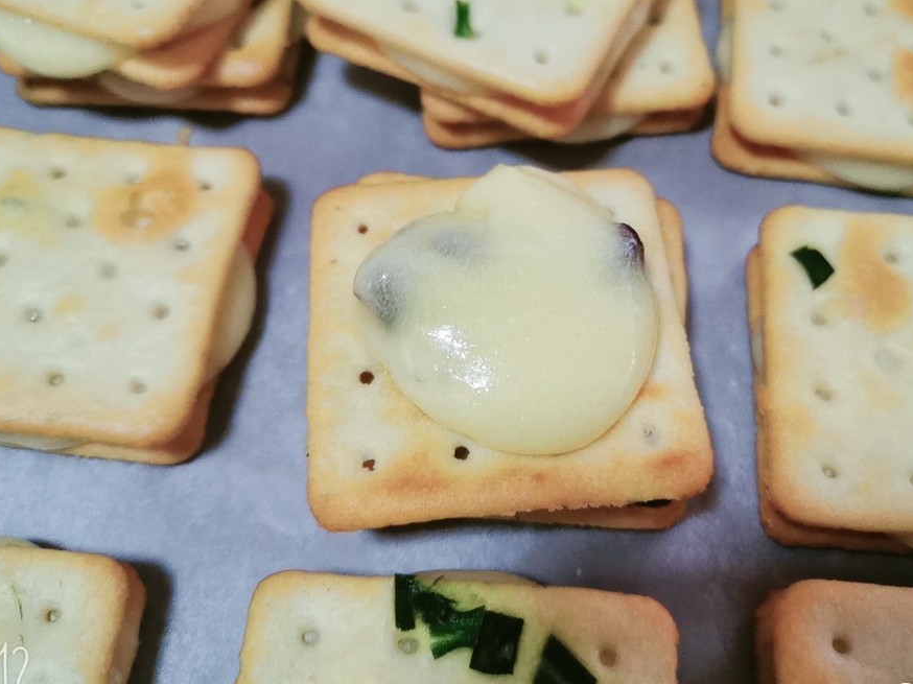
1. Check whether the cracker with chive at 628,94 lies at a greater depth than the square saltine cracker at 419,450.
Yes
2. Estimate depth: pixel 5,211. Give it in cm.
17.2 cm
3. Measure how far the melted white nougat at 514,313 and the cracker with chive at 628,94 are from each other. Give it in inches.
2.0 in
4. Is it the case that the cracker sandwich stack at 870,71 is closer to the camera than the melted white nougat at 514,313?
No
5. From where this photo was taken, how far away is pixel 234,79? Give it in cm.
18.7 cm
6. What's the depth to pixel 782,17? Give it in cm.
19.2 cm
